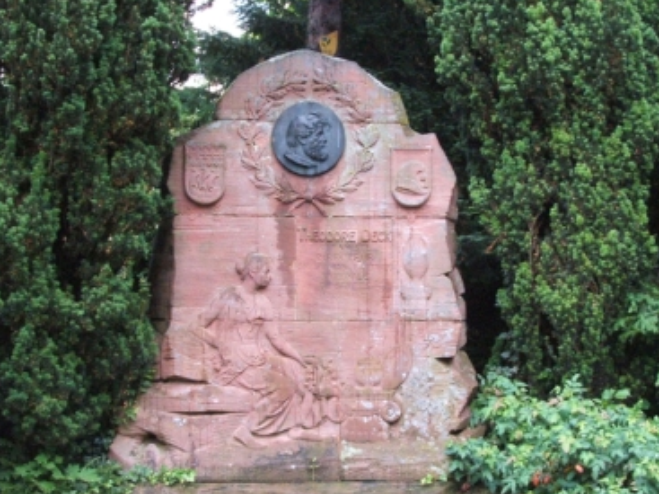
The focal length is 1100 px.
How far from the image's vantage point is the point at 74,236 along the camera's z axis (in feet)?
26.5

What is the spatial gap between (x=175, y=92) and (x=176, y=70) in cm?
30

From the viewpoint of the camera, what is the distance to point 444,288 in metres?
8.80

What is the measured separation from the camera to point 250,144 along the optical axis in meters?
8.78

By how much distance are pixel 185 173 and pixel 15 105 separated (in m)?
1.46

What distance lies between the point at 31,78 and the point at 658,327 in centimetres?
516

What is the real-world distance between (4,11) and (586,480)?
17.6 ft

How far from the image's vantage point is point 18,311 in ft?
25.4

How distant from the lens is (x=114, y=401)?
27.4 feet

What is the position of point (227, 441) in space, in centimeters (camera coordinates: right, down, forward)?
(-78, 148, 844)

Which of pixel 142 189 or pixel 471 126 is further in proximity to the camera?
pixel 471 126

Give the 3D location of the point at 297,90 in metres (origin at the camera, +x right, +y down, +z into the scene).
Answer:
(-0.26, -1.26, 8.89)

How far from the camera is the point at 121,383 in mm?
8285

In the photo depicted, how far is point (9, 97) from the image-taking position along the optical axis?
25.8 ft

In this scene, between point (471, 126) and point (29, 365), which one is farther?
point (471, 126)

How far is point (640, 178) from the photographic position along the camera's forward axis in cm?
926

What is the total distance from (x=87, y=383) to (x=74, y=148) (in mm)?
1701

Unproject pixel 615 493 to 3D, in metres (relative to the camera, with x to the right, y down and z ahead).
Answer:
(1.96, 1.69, 7.51)

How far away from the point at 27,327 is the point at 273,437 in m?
2.05

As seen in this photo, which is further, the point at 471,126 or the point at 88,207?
the point at 471,126

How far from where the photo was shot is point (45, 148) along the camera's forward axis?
7901mm
